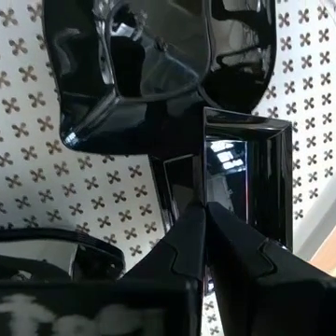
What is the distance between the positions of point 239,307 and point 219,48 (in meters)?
0.101

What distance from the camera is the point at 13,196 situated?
149 mm

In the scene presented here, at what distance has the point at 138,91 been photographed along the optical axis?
126 mm

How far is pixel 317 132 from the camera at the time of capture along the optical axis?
173mm

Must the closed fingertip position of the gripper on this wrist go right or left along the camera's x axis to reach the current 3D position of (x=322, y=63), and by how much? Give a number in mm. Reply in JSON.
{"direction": "right", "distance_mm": 68}

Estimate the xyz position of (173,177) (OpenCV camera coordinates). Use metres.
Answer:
(0.003, 0.004, 0.137)

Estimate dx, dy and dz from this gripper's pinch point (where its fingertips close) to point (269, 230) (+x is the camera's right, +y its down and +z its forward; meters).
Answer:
(0.031, 0.011, 0.030)

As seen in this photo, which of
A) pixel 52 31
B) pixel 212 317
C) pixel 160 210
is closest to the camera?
pixel 52 31

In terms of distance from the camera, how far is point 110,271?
0.169 m

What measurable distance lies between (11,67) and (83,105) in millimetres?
39

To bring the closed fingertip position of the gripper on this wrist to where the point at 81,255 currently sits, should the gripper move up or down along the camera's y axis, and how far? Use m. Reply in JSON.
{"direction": "down", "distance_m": 0.027}

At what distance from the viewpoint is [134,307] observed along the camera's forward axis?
0.112ft

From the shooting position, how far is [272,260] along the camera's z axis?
0.212 feet

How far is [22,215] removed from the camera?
153mm

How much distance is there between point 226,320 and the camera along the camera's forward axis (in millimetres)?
82

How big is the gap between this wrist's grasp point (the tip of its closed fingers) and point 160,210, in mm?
60

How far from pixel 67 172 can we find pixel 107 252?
0.048 m

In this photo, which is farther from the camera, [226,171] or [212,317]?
[212,317]

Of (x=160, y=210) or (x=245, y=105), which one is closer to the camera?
(x=245, y=105)

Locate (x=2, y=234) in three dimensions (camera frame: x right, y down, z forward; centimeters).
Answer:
(-7.9, 3.2, 14.9)

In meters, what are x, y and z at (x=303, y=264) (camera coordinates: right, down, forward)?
(0.029, 0.021, 0.064)

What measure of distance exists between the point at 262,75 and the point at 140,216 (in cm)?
9.5

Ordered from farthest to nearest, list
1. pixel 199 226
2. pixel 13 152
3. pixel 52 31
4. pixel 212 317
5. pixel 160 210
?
pixel 212 317
pixel 160 210
pixel 13 152
pixel 52 31
pixel 199 226

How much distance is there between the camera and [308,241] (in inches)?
7.65

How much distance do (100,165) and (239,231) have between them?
92mm

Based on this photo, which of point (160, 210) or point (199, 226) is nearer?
point (199, 226)

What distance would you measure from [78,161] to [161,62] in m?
0.062
